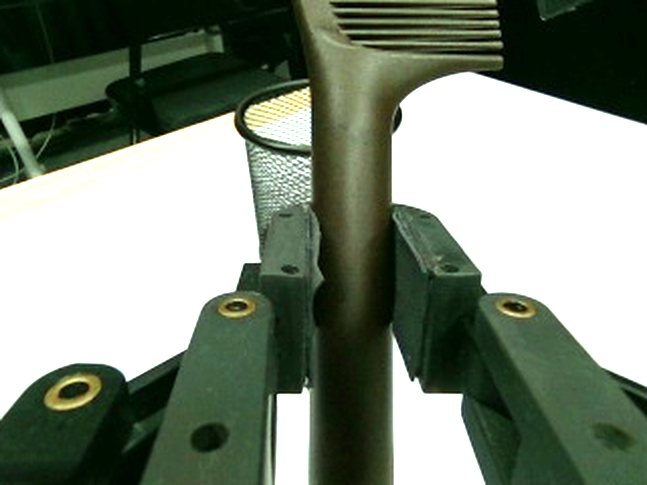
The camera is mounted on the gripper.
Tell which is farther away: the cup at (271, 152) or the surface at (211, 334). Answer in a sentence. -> The cup at (271, 152) is deeper.
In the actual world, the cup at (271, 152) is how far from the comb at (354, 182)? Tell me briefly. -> Looks like 0.136 m.
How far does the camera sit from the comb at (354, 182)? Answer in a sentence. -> It's 0.086 m away.
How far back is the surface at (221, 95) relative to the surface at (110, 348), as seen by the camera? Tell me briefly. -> Close to 0.817 m.
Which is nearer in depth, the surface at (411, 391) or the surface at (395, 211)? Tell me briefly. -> The surface at (395, 211).
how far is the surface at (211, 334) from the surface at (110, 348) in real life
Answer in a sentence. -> My estimate is 0.204 m.
